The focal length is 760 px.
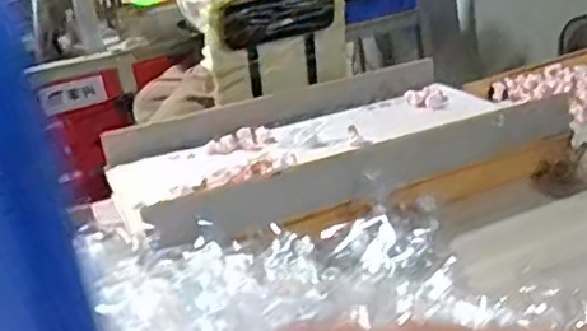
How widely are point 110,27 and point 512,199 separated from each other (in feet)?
4.106

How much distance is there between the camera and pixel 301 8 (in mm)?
1501

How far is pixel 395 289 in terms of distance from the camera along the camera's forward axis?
2.373ft

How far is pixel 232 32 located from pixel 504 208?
0.753 meters

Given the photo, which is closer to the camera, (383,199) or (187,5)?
(383,199)

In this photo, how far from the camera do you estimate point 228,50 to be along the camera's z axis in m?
1.500

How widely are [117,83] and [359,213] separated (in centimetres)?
108.9

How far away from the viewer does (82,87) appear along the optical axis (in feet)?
5.995

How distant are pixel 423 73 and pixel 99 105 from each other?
858 millimetres

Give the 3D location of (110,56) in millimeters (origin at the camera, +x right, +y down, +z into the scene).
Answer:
(-424, -255, 1829)

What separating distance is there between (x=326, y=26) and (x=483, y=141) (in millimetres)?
676

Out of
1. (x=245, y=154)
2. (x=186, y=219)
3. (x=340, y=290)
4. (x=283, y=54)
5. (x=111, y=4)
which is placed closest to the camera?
(x=340, y=290)

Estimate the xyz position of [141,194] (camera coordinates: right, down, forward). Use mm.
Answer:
(-206, 39, 1081)

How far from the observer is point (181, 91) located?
160.0cm

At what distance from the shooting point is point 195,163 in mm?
1114

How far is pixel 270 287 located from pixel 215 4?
0.860 m

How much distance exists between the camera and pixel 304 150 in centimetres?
107.3

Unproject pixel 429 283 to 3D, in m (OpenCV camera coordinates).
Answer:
(0.120, 0.104, 0.669)

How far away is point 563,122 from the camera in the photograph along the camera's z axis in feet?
3.086

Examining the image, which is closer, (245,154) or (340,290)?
(340,290)

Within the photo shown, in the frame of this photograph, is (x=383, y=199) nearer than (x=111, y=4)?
Yes

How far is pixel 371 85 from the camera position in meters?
1.249

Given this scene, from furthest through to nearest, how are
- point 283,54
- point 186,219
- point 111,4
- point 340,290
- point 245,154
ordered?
point 111,4 → point 283,54 → point 245,154 → point 186,219 → point 340,290
